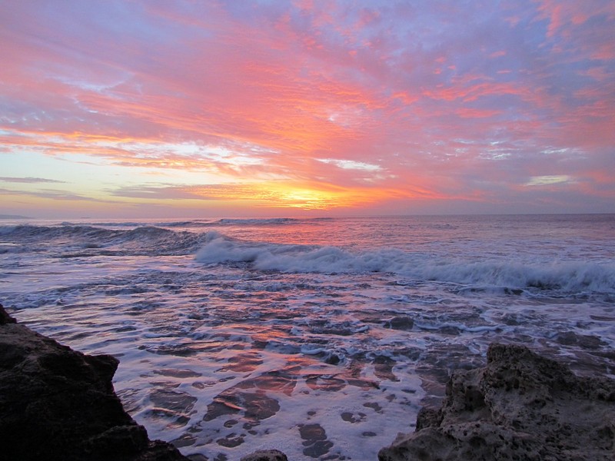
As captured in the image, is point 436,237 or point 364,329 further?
point 436,237

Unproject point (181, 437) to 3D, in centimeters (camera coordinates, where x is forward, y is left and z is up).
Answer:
(286, 102, -166)

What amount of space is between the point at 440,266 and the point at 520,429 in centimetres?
982

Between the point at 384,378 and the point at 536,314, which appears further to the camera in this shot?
the point at 536,314

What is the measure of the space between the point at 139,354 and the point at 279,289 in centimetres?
481

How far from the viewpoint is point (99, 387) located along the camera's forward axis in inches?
82.0

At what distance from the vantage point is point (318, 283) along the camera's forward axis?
33.0 ft

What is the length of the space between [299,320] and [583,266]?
27.1 ft

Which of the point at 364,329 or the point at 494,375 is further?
the point at 364,329

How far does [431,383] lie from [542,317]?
152 inches

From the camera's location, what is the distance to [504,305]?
735cm

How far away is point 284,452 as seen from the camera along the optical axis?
2695 millimetres

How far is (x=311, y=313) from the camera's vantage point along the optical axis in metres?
6.64

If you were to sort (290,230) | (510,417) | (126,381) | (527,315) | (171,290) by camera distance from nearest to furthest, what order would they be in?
(510,417)
(126,381)
(527,315)
(171,290)
(290,230)

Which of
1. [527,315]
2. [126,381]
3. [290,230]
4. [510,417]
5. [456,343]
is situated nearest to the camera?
[510,417]

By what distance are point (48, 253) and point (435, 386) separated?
737 inches

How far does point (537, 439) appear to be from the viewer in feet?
5.73

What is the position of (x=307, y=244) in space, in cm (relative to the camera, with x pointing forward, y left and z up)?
(1859, -2, -74)

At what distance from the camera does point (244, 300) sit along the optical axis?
25.3 ft

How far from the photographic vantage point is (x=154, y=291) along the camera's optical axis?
8.53 m

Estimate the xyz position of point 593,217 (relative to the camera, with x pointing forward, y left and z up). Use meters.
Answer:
(62.28, -50.12, 2.35)

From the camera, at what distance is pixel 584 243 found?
17469 mm

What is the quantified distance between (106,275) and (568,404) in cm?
1140
